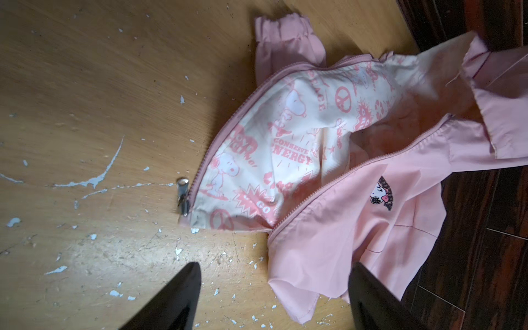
The object referred to as the gathered elastic cuff is roughly 2.7 inches long.
